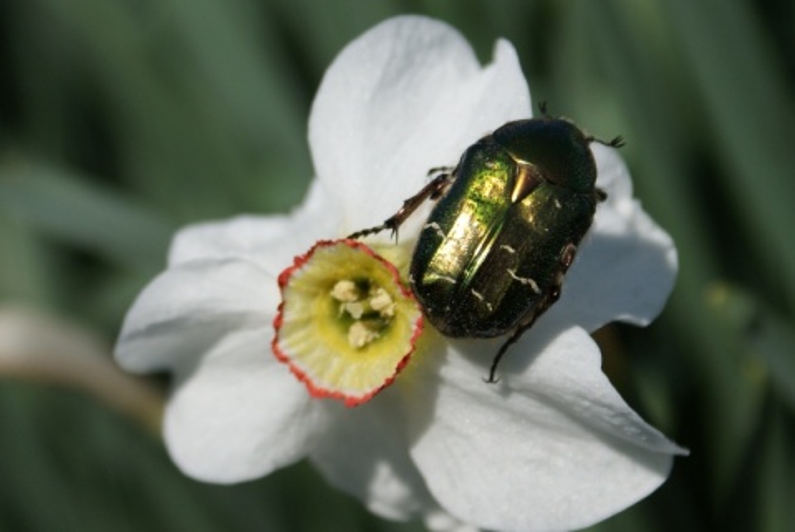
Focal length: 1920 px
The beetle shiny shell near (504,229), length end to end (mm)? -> About 17 millimetres
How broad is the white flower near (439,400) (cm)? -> About 4.0 centimetres
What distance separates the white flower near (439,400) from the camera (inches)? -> About 5.6 inches
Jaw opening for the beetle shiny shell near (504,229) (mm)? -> About 11 millimetres
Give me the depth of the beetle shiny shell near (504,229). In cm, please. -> About 13.1 centimetres
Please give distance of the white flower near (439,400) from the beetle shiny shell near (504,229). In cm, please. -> About 1.8 centimetres
